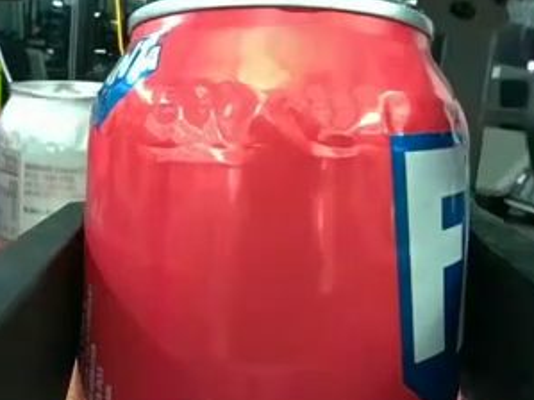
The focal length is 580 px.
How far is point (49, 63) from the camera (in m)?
3.271
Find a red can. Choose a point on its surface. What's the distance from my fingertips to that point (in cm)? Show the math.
Where the fingertips would meet: at (248, 226), depth ≈ 11.0 cm
Red can: at (279, 190), depth ≈ 7.3 cm
Forward = object depth − fingertip depth = 7.3 − 11.0 = -3.7 cm
Right of the fingertips ≈ 0.1 cm
Down from the fingertips ≈ -1.1 cm
Total distance = √(forward² + right² + down²) = √((-3.7)² + 0.1² + (-1.1)²) = 3.9 cm
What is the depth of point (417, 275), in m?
0.075
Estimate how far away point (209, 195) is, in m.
0.074
